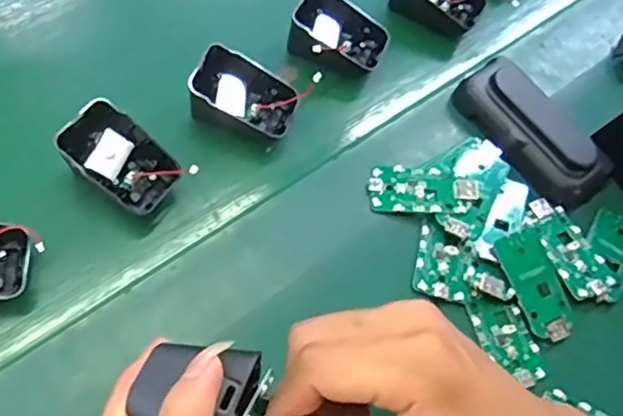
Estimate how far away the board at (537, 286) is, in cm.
36.6
